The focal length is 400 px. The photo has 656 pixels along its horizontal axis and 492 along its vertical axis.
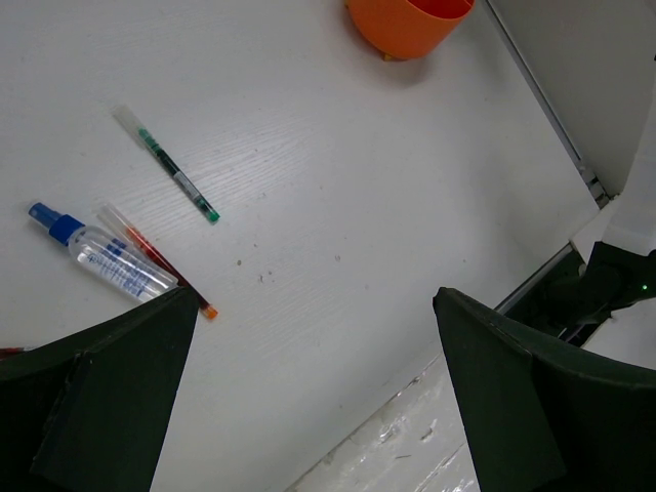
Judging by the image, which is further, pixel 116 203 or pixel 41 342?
pixel 116 203

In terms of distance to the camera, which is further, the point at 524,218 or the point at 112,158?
the point at 524,218

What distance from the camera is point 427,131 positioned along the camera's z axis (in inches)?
21.41

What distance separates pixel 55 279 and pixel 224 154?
7.61 inches

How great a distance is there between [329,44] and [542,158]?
1.241 ft

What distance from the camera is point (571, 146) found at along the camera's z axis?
0.697 metres

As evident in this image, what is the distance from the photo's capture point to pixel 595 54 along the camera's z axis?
0.637 m

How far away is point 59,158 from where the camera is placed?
354 millimetres

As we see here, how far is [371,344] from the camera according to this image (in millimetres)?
439

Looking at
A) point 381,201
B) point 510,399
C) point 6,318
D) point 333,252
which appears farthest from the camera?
point 381,201

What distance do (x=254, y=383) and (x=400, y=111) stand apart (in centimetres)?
38.5

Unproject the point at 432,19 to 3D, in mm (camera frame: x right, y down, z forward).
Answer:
(118, -270, 464)

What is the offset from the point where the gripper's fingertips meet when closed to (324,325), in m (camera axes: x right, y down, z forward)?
(-0.001, 0.061, 0.273)

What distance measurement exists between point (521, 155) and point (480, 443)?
1.964 feet

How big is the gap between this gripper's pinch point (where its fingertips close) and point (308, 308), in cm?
27.3

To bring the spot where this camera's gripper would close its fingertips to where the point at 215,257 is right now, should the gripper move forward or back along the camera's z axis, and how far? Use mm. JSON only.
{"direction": "forward", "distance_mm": 242}

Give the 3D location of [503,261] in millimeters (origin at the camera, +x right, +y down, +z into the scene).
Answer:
(237, 14, 548)

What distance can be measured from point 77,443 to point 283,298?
1.082 feet

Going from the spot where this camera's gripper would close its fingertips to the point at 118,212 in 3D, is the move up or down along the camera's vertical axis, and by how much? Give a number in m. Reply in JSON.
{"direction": "up", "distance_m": 0.052}

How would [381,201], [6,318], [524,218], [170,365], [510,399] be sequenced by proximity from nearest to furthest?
[510,399], [170,365], [6,318], [381,201], [524,218]

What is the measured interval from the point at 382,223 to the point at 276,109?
0.181m

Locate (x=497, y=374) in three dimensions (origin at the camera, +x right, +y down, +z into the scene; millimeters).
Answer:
(41, 30, 97)

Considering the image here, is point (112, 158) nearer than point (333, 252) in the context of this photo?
Yes

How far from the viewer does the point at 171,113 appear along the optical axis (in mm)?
405

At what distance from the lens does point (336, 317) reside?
430mm

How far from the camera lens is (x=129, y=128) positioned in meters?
0.384

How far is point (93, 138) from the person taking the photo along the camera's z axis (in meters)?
0.369
